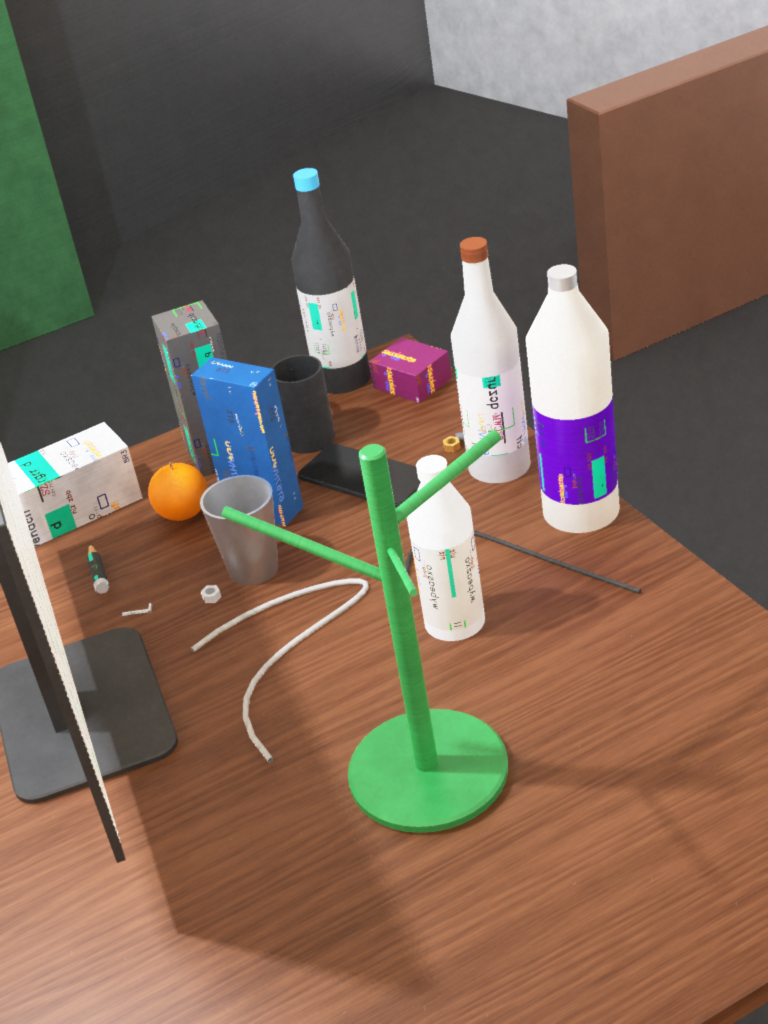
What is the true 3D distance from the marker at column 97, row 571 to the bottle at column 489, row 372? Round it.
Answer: My estimate is 51 cm.
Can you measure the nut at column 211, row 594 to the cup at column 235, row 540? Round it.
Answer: About 7 cm, straight-line.
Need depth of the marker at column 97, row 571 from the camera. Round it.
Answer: I'd estimate 181 cm.
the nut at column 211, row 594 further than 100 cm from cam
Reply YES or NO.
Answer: YES.
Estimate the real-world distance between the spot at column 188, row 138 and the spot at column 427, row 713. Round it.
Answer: Straight line: 346 cm.
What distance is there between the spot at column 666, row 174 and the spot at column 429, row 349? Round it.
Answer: roughly 162 cm
